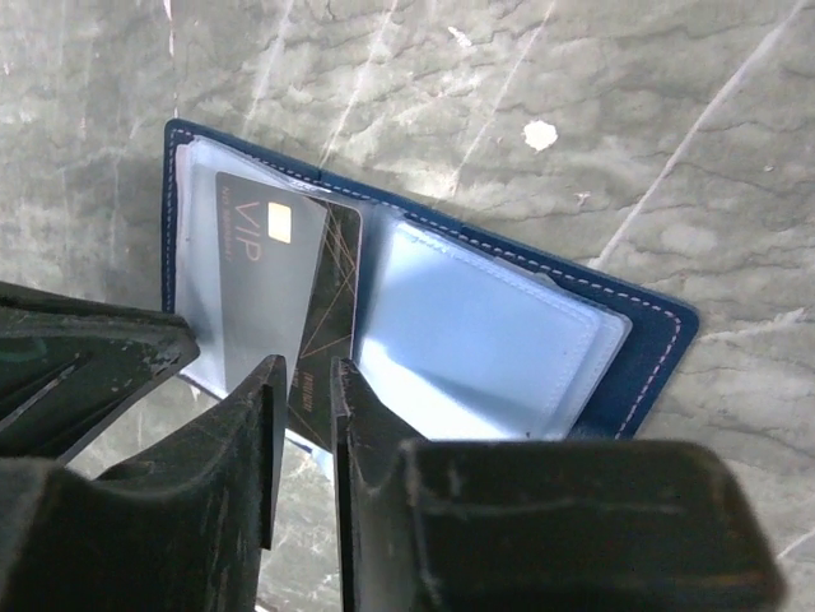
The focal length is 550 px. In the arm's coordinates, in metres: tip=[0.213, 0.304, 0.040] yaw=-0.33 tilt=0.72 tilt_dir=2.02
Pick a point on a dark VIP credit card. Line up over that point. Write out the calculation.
Dark VIP credit card: pixel (273, 223)
Spot straight below the gripper: (343, 346)
Error right in the picture ≈ -0.024 m
Error up in the picture ≈ 0.034 m
Picture right, in the arm's axes = (cos(yaw), sin(yaw)) = (cos(-0.33), sin(-0.33)) = (0.946, -0.324)
Picture up, in the arm's axes = (-sin(yaw), cos(yaw)) = (0.324, 0.946)
Move = error right · picture right + error up · picture up = -0.024 · (0.946, -0.324) + 0.034 · (0.324, 0.946) = (-0.012, 0.040) m
Goal = tip + move = (0.213, 0.304) + (-0.012, 0.040) = (0.201, 0.344) m
Distance to move = √((-0.012)² + 0.040²) = 0.042 m
Lined up to begin with (within 0.02 m)? 0.042 ≥ 0.02, so no
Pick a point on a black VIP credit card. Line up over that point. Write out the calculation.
Black VIP credit card: pixel (333, 306)
Spot straight below the gripper: (343, 346)
Error right in the picture ≈ -0.004 m
Error up in the picture ≈ 0.011 m
Picture right, in the arm's axes = (cos(yaw), sin(yaw)) = (cos(-0.33), sin(-0.33)) = (0.946, -0.324)
Picture up, in the arm's axes = (-sin(yaw), cos(yaw)) = (0.324, 0.946)
Move = error right · picture right + error up · picture up = -0.004 · (0.946, -0.324) + 0.011 · (0.324, 0.946) = (0.000, 0.012) m
Goal = tip + move = (0.213, 0.304) + (0.000, 0.012) = (0.213, 0.316) m
Distance to move = √(0.000² + 0.012²) = 0.012 m
Lined up to begin with (within 0.02 m)? 0.012 < 0.02, so yes
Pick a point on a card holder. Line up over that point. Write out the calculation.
Card holder: pixel (618, 328)
Spot straight below the gripper: (343, 346)
Error right in the picture ≈ 0.069 m
Error up in the picture ≈ 0.020 m
Picture right, in the arm's axes = (cos(yaw), sin(yaw)) = (cos(-0.33), sin(-0.33)) = (0.946, -0.324)
Picture up, in the arm's axes = (-sin(yaw), cos(yaw)) = (0.324, 0.946)
Move = error right · picture right + error up · picture up = 0.069 · (0.946, -0.324) + 0.020 · (0.324, 0.946) = (0.072, -0.003) m
Goal = tip + move = (0.213, 0.304) + (0.072, -0.003) = (0.285, 0.301) m
Distance to move = √(0.072² + (-0.003)²) = 0.072 m
Lined up to begin with (within 0.02 m)? 0.072 ≥ 0.02, so no
